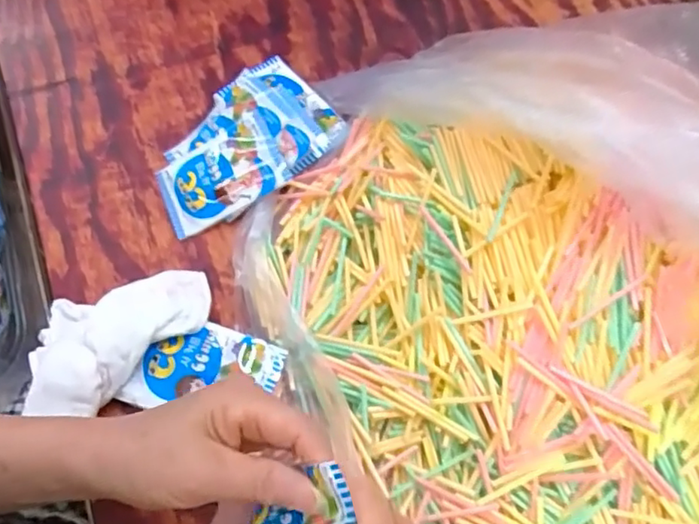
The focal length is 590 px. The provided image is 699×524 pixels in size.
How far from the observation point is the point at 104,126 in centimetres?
50.9

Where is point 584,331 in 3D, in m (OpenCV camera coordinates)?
(0.153, 0.046, 0.397)

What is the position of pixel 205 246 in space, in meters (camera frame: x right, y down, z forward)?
(-0.116, -0.013, 0.469)

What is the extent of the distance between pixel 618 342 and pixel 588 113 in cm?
15.0

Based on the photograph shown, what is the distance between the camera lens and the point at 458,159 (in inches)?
18.17

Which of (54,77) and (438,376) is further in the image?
(54,77)

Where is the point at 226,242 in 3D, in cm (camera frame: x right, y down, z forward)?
(-9.8, -1.5, 46.7)

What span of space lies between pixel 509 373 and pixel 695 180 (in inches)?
6.24

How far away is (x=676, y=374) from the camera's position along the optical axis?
38.1 cm

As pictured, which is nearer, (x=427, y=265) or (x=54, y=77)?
(x=427, y=265)

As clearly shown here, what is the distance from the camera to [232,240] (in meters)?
0.466

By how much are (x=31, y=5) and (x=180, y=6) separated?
143mm

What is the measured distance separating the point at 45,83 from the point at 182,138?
0.471ft

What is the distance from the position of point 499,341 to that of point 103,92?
40.3 cm

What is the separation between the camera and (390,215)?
441 millimetres

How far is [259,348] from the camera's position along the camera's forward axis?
0.419 meters

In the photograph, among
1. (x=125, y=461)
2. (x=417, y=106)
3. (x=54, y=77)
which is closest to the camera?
(x=125, y=461)

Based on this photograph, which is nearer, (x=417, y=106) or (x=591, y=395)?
(x=591, y=395)

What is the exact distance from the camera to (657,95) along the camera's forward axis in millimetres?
377

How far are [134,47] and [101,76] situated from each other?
0.042 meters

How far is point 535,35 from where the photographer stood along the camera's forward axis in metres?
0.428

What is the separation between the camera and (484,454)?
0.390 metres

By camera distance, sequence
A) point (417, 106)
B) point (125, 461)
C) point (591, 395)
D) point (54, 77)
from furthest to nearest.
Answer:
point (54, 77) > point (417, 106) > point (591, 395) > point (125, 461)
